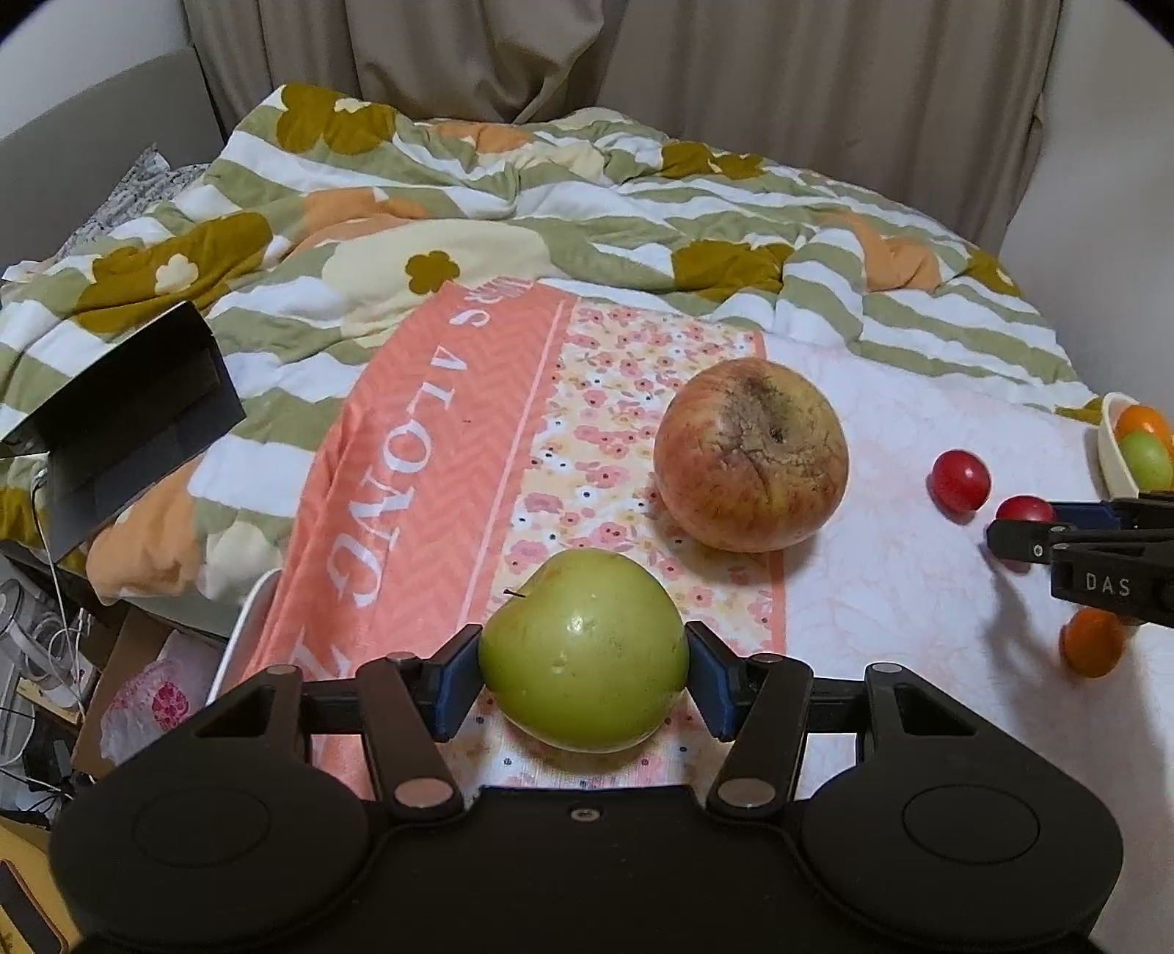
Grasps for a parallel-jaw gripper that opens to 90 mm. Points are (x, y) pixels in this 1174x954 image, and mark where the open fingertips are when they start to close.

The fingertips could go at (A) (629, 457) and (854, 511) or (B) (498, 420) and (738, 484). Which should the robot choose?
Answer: A

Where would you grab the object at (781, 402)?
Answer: [[638, 420], [857, 527]]

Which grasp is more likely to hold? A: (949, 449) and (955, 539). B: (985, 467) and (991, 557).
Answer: A

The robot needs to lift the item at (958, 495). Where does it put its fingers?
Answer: [[915, 453], [988, 529]]

